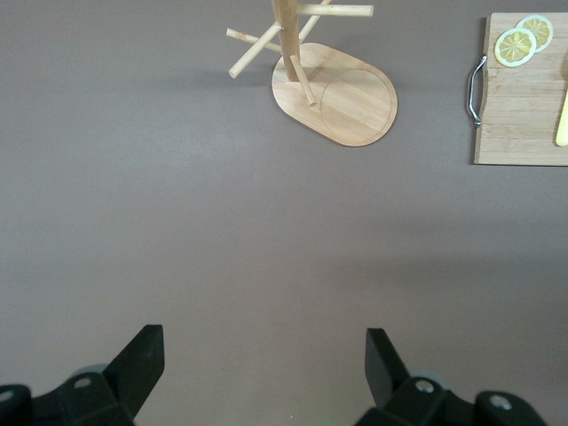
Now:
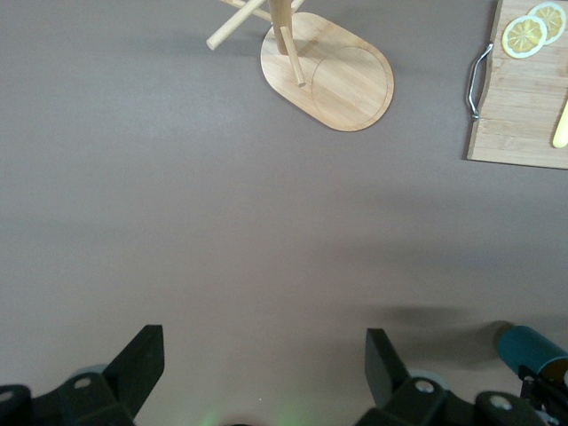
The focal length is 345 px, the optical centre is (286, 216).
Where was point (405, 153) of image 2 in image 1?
[413, 162]
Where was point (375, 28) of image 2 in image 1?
[375, 51]
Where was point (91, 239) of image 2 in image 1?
[123, 264]
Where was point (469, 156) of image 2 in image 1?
[476, 161]
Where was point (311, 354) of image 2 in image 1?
[338, 366]
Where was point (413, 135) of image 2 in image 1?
[419, 145]
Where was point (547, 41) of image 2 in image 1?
[537, 49]
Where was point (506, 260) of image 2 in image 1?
[524, 259]
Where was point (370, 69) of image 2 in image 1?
[374, 88]
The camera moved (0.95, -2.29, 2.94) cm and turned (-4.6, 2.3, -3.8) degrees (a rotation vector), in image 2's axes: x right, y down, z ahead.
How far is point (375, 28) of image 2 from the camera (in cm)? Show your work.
Same point in image 1: (375, 51)
Lens distortion: small
Corrected for the turn = (375, 51) rotated by (4.6, -2.3, 3.8) degrees = (376, 24)
Disparity in y = 24 - 28 = -4 px, too small to triangulate
Depth: about 52.7 cm
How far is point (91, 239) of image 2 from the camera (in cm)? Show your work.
Same point in image 1: (123, 264)
Lens distortion: small
Corrected for the turn = (123, 264) rotated by (4.6, -2.3, 3.8) degrees = (105, 225)
Disparity in x = 105 - 91 = 14 px
Pixels from centre = 105 - 286 = -181 px
Depth = (focal length * move right - pixels from centre * move ahead) / disparity = (345 * 0.95 - (-181) * 2.94) / 14 = (327.75 - (-532.14)) / 14 = 859.89 / 14 = 61.4 cm
